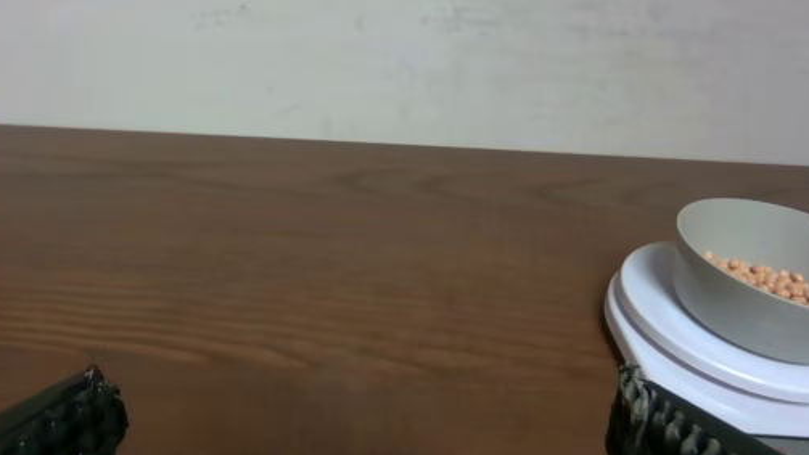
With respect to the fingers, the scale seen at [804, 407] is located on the right.
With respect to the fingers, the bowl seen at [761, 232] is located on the right.
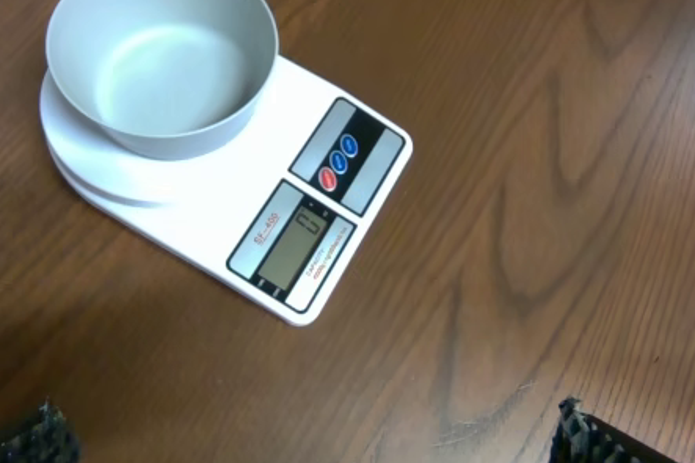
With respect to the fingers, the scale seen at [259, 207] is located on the left.
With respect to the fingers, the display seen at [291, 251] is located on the left.
